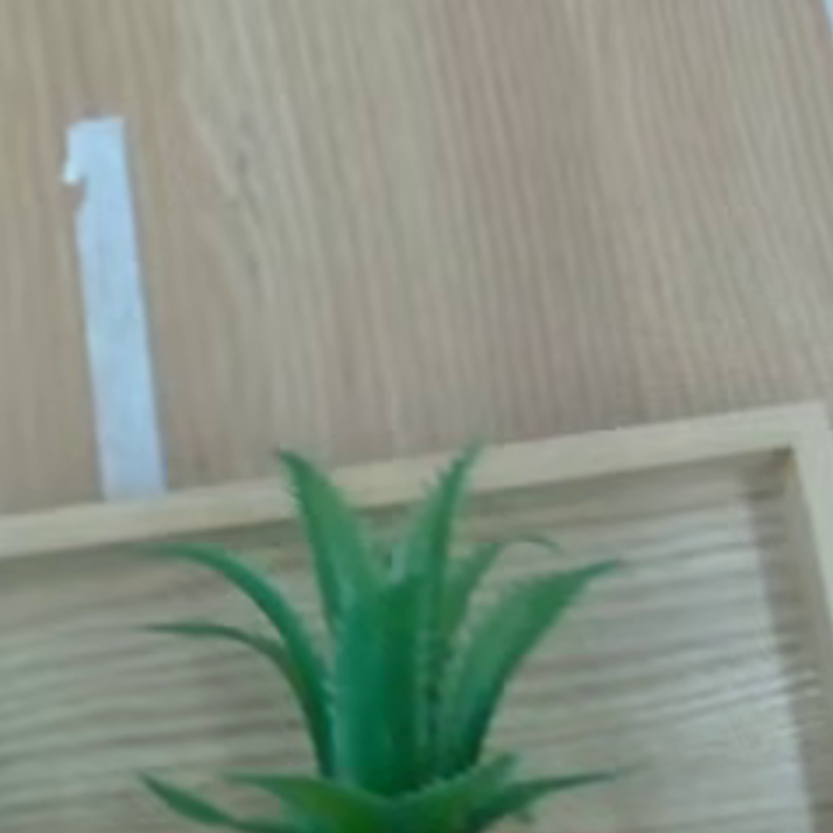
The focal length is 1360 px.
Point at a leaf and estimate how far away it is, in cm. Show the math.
Pixel: (498, 649)
Opposite edges: (439, 745), (562, 571)
Size in pixels = √((562 - 439)² + (745 - 571)²) = 213 px
Real size ≈ 3.2 cm
Distance = focal length × real size / size in pixels = 1360 × 3.2 / 213 = 20.4 cm
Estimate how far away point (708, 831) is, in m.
0.243
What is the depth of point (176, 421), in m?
0.274
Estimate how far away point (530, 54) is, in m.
0.288
